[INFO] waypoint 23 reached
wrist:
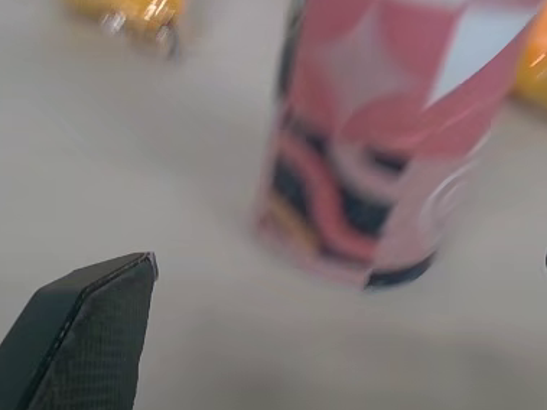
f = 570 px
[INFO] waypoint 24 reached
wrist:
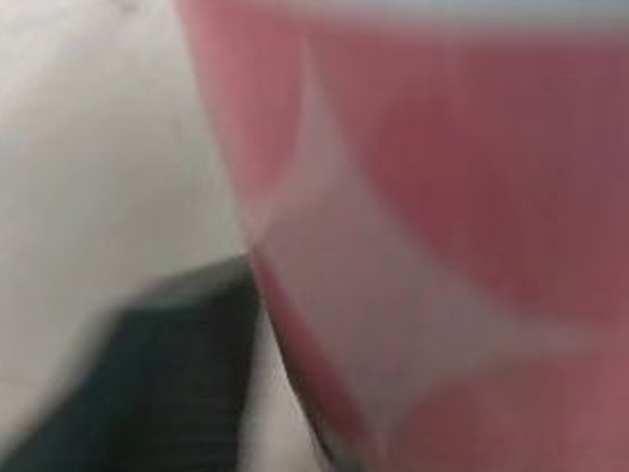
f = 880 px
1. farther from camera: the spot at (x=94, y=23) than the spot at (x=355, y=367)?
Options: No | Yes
Yes
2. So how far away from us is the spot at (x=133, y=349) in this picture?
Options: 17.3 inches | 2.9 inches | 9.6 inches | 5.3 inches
2.9 inches
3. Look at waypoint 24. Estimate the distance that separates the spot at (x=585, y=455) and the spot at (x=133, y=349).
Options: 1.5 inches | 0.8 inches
1.5 inches
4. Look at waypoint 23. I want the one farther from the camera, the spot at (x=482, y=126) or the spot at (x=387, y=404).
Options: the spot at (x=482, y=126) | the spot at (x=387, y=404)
the spot at (x=482, y=126)
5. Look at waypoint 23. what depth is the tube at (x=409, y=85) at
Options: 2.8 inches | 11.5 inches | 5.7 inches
5.7 inches
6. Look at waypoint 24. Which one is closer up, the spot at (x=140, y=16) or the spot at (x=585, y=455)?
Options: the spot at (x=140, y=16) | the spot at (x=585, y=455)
the spot at (x=585, y=455)
